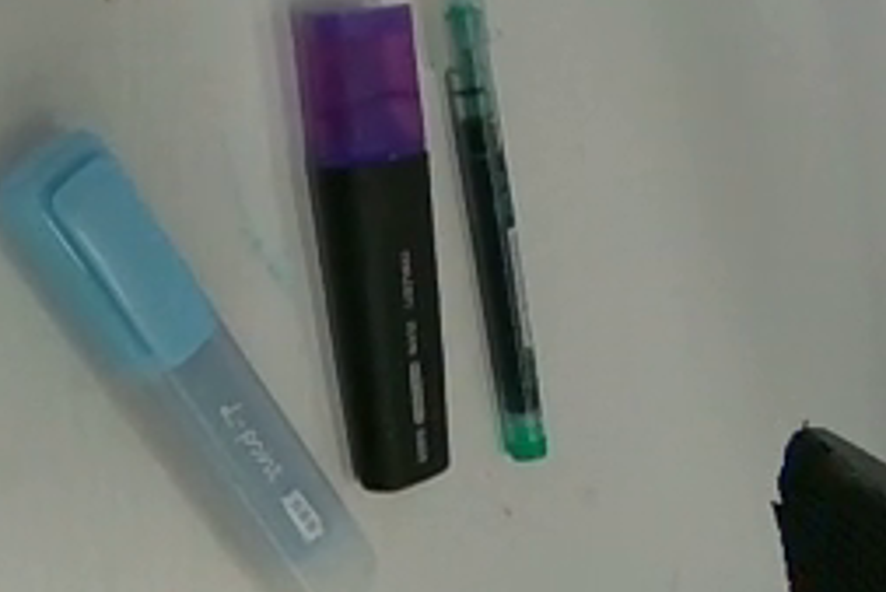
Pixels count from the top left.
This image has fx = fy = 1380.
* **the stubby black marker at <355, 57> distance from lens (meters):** 0.286
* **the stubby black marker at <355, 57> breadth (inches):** 1.0
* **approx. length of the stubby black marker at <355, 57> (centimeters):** 10.3
